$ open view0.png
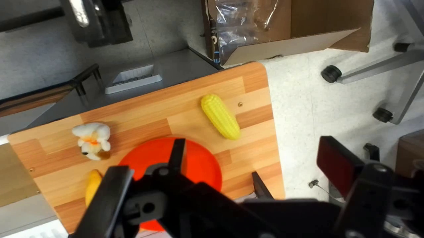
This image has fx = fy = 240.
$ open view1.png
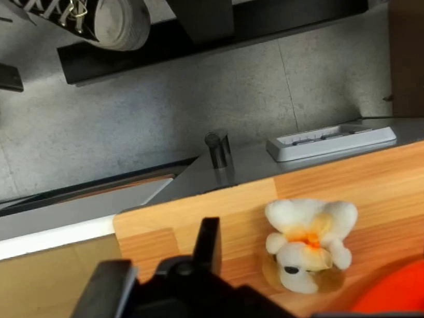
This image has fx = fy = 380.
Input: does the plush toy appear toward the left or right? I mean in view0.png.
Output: left
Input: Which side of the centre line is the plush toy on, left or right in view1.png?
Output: right
